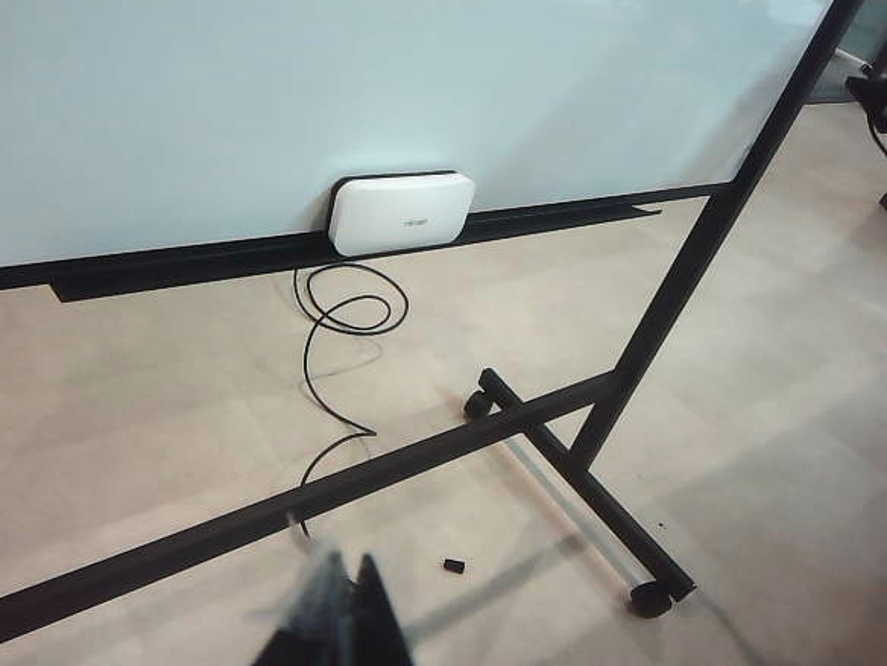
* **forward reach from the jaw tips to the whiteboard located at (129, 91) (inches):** 13.6
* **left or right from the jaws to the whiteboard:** left
